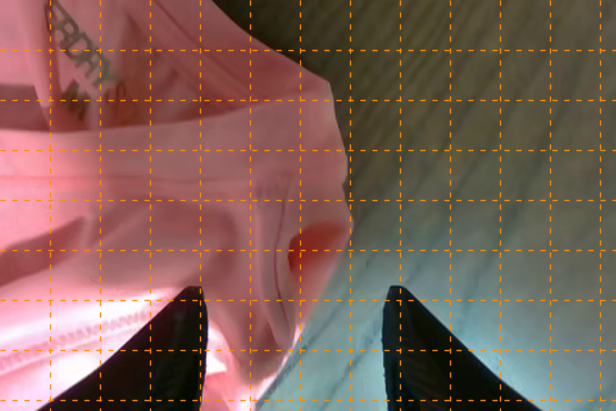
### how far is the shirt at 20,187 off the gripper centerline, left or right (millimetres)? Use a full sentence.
The lateral offset of the shirt at 20,187 from the gripper fingertips is 77 millimetres to the left.

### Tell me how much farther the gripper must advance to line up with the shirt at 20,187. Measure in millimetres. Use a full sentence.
The shirt at 20,187 lies ahead of the gripper tips, along the gripper axis, by 39 millimetres.

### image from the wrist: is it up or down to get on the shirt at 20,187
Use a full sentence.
Judging by the wrist camera, the tool tip reaches alignment with the shirt at 20,187 by moving up.

